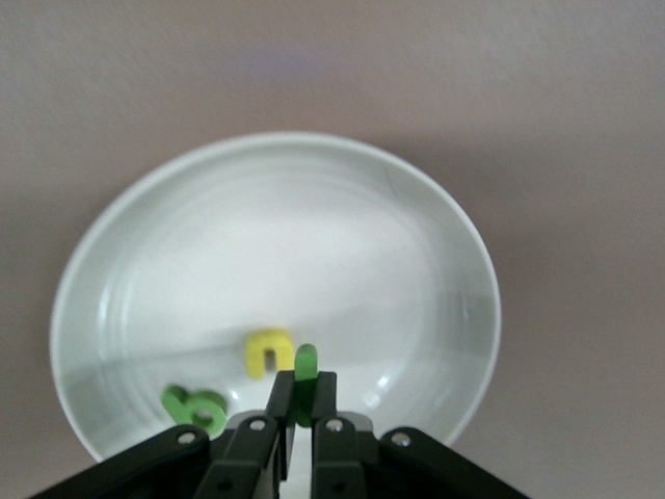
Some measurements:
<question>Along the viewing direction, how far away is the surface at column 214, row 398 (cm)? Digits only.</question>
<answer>19.8</answer>
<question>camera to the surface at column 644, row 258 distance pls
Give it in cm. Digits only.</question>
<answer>22.9</answer>
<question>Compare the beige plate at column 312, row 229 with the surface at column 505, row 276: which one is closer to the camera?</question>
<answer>beige plate at column 312, row 229</answer>
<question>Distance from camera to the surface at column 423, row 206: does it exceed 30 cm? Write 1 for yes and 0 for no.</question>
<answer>0</answer>
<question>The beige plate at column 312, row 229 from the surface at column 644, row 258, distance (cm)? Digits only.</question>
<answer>19.5</answer>
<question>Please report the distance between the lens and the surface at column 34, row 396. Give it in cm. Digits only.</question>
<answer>19.0</answer>
